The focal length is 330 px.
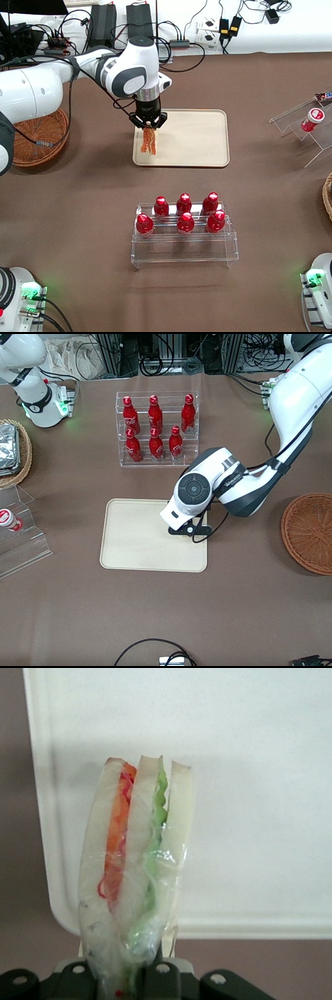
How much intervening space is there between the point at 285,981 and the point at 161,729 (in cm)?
26.4

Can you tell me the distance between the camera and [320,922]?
298 millimetres

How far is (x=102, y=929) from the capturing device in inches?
4.63

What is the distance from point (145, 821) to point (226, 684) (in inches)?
5.34

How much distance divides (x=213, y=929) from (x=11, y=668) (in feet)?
0.843

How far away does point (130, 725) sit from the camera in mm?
229

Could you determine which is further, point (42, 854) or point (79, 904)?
point (42, 854)

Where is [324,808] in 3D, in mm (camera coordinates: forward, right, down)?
(259, 123, -20)

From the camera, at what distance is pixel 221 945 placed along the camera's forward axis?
30.5 centimetres

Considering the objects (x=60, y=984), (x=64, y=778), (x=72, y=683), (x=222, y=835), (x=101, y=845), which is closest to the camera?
(x=60, y=984)

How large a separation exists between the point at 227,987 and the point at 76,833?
183mm

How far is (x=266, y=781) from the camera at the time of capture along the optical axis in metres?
0.250

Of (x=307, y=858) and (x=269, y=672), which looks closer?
(x=269, y=672)

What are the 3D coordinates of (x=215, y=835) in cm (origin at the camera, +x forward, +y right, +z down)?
(26.4, 3.9, 0.1)

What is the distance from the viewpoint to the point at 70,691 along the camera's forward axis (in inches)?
8.66

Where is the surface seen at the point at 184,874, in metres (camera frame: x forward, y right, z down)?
(0.275, 0.015, 0.034)

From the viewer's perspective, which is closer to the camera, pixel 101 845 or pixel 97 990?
pixel 97 990

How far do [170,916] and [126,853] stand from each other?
0.030 meters

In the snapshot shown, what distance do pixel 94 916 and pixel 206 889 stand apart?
0.173m

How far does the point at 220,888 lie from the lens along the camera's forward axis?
0.923ft

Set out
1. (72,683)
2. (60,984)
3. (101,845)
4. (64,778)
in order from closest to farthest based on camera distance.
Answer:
(60,984) < (101,845) < (72,683) < (64,778)

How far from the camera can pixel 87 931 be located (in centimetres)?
11.8

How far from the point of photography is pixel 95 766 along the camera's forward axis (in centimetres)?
23.9
